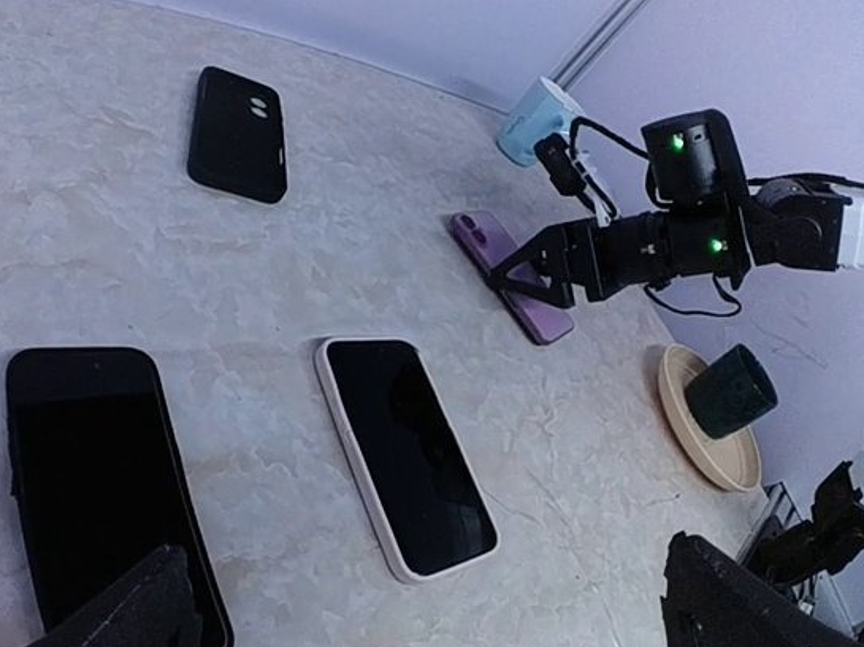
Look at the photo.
The side-to-side move that centers the gripper on the thin purple phone at (481, 237) is 2.2 inches right.
The approach-axis offset between the TCP and the black phone at (97, 468) is 3.5 inches.
The phone case at (373, 503) lies roughly 7.7 inches from the fingertips.
